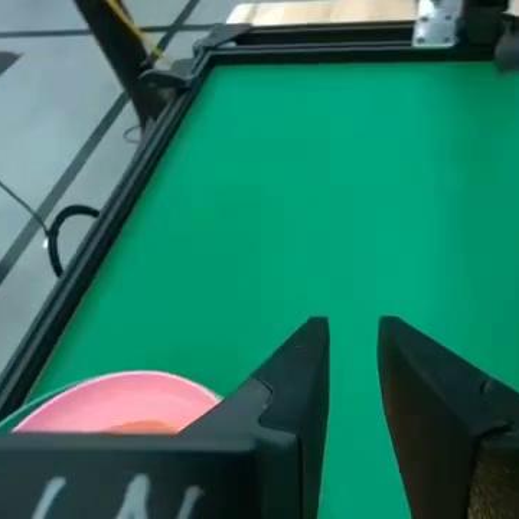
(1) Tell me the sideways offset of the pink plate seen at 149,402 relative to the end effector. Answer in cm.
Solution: left by 12.6cm
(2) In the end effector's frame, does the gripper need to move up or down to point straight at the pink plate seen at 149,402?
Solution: down
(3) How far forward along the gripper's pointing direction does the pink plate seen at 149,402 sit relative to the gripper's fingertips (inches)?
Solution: 7.1in
